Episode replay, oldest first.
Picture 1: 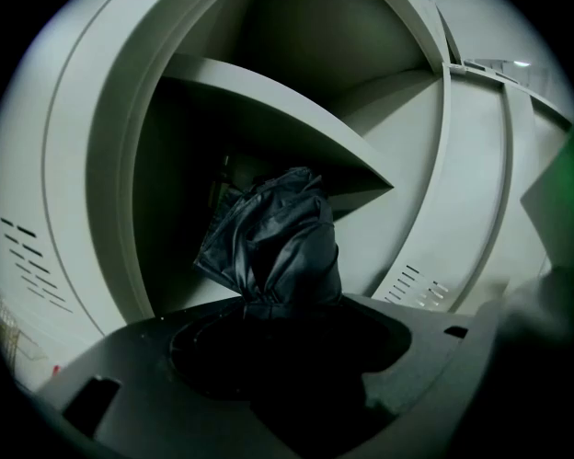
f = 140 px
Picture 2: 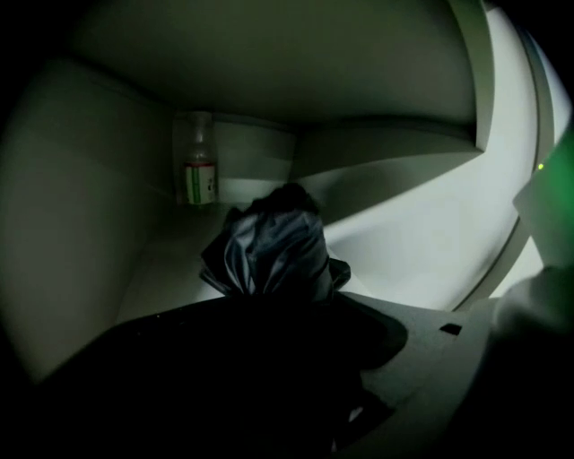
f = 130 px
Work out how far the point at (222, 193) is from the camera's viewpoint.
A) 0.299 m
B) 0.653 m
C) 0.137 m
A
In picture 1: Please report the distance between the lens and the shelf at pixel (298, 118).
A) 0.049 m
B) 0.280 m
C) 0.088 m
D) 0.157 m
C
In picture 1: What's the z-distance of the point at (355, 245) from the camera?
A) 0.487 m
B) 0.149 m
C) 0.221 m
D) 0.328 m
C
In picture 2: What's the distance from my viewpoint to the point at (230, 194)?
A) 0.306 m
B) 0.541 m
A
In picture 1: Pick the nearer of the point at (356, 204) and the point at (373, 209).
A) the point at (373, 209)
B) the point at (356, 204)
A
